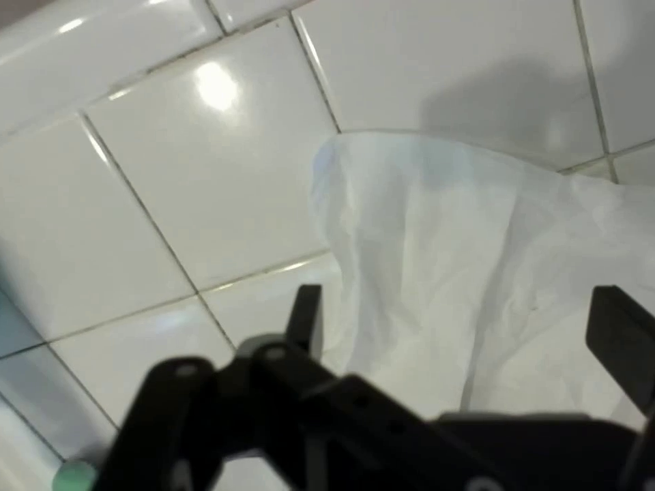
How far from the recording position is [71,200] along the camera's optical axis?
27.0 centimetres

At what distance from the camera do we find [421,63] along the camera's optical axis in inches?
8.40

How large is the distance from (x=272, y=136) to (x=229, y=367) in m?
0.143

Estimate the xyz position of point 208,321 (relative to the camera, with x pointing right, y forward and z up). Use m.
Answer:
(-0.068, 0.296, -0.044)

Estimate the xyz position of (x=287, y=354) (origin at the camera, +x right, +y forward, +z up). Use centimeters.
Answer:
(-0.9, 11.6, -2.5)

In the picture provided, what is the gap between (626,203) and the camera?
224 millimetres

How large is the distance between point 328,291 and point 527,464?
0.198 meters

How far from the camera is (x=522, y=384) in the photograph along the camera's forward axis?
0.286m

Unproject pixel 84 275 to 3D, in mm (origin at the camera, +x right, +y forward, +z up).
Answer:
(-135, 292, -17)

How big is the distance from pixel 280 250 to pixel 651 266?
0.623ft

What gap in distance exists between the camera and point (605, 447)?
0.085m

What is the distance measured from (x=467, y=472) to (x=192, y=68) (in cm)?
21.0

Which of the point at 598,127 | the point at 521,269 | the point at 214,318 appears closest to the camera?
the point at 598,127

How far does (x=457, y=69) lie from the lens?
0.212 metres

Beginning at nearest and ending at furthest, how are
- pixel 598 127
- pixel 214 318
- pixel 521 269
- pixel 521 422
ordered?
pixel 521 422
pixel 598 127
pixel 521 269
pixel 214 318

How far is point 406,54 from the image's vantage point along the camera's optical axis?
21.3 centimetres

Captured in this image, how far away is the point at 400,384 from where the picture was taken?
297mm

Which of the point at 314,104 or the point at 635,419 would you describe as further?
the point at 635,419

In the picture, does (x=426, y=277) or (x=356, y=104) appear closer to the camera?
(x=356, y=104)

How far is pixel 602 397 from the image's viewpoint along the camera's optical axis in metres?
0.281

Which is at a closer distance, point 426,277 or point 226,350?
point 426,277

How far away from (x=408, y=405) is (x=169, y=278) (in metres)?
0.160

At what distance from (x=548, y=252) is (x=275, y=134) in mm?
146
